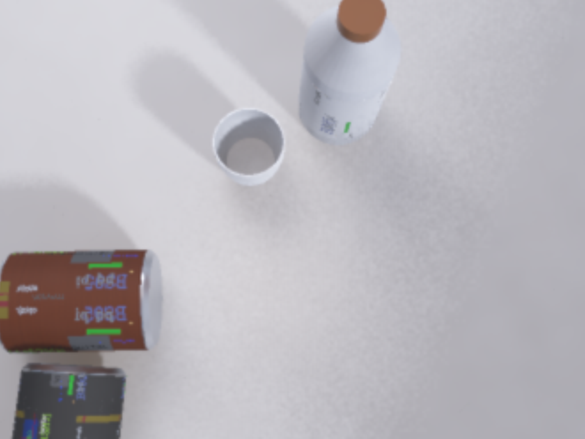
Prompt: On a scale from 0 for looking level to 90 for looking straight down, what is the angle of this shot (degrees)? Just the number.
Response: 79

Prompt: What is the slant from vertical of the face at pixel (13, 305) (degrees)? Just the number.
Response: 81

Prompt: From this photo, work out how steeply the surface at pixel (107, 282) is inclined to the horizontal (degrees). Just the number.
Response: 15

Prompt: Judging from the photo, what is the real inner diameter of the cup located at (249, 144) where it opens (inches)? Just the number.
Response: 2.1

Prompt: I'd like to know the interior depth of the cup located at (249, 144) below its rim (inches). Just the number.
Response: 2.1

